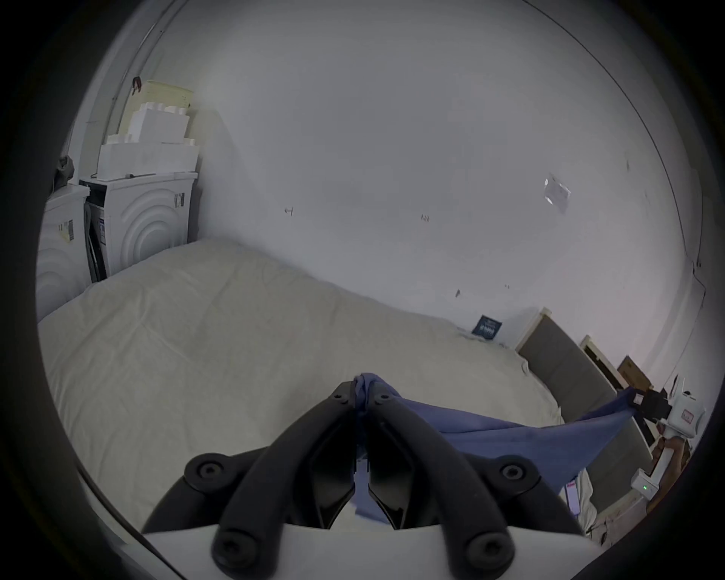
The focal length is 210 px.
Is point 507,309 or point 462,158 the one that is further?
point 507,309

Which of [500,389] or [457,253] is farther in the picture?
[457,253]

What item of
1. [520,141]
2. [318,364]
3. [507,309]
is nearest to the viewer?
[318,364]

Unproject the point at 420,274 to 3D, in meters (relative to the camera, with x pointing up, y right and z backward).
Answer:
(0.082, 0.291, -1.069)

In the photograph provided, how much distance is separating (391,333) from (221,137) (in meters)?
1.387

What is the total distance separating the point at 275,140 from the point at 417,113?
2.295ft

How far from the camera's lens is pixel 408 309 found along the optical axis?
1.147m

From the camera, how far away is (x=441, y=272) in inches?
41.40

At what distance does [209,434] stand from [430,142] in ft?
4.117

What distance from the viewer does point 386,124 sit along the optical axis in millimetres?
785

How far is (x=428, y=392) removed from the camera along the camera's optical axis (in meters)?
0.617

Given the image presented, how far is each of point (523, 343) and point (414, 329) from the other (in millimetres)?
804

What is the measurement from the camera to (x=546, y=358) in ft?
2.761

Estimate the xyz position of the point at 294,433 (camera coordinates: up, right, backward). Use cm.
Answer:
(-5.2, -2.5, -6.4)

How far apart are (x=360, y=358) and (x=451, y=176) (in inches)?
34.83

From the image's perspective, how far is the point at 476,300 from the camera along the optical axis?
109.6cm

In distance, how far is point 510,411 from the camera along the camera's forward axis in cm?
61.0

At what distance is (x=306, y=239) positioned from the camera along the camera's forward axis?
1.045m

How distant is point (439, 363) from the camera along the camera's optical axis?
771 mm

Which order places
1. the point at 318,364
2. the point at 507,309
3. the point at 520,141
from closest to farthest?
the point at 318,364
the point at 520,141
the point at 507,309

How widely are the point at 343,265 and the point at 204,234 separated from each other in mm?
916

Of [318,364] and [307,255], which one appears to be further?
[307,255]

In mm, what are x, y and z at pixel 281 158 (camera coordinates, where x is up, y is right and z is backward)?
(657, -403, -883)
